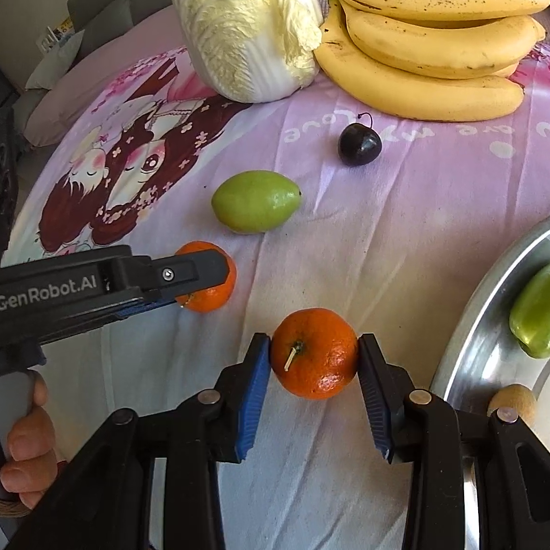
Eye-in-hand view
(1) Which is horizontally closer to the image's right edge, the green mango-like fruit at (252, 202) or the dark cherry at (359, 145)?
Solution: The dark cherry.
(2) Project the centers of the smaller tangerine at (207, 300) and the dark cherry at (359, 145) onto the image's horizontal axis. Which end of the resulting interval, right or left, comes from the smaller tangerine at (207, 300)?
Solution: Left.
